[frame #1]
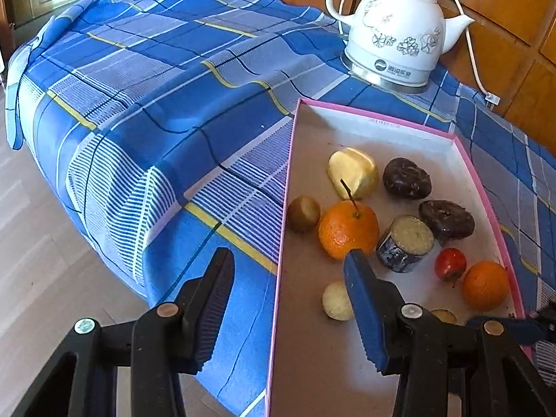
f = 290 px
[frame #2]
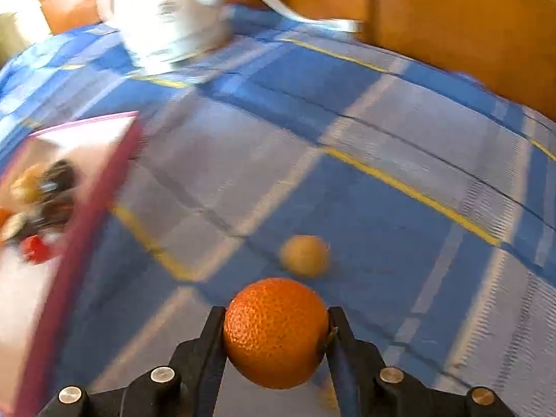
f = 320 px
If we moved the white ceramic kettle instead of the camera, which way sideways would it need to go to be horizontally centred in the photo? right
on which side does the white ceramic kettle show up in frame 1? right
